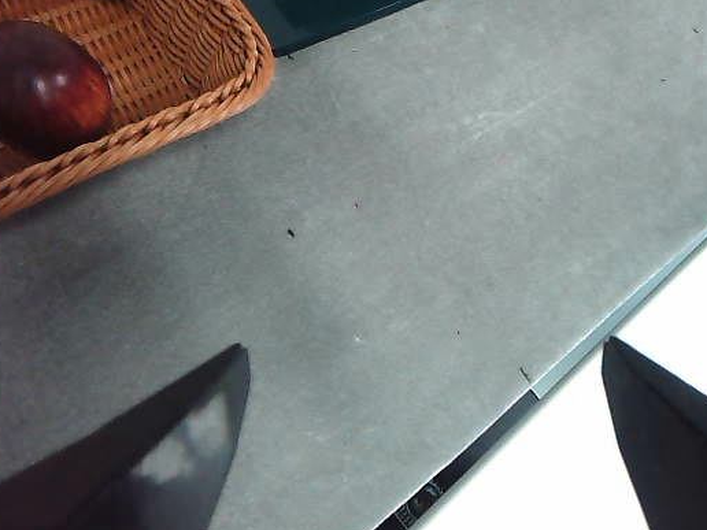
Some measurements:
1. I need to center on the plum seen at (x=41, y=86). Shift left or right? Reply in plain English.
The side of the gripper that the plum seen at (x=41, y=86) is on is the left.
